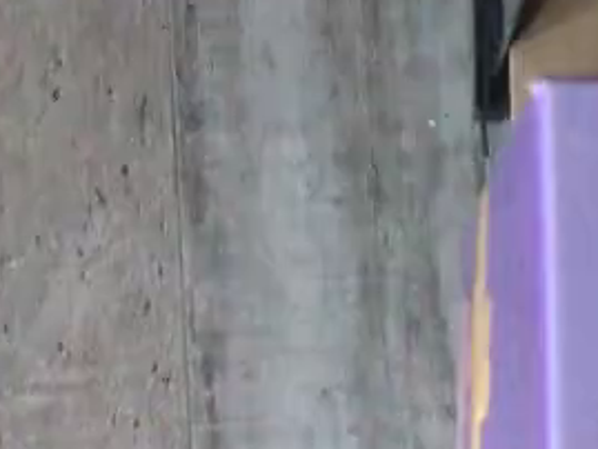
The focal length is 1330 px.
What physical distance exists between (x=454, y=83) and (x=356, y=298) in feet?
0.218

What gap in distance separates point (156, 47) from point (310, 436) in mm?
117

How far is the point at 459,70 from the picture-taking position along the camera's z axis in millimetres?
376

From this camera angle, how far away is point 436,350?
372 mm

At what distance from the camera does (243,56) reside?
1.250 feet

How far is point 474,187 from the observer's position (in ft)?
1.226

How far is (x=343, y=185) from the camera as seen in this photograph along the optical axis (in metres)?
0.377

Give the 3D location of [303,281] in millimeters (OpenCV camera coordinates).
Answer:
(1, 16, 376)

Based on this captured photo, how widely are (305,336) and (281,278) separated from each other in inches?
0.69

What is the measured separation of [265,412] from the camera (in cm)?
37.4

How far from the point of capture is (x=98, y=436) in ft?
1.238

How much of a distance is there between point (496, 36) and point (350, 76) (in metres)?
0.052

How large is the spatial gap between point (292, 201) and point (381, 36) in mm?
53

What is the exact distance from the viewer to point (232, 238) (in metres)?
0.378

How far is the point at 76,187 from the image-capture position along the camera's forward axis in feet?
1.255

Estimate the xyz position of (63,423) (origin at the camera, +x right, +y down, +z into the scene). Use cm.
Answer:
(-6.5, 5.6, 37.8)

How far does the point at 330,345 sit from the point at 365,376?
1.3 cm

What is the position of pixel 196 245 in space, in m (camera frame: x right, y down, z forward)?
(-0.029, 0.006, 0.379)
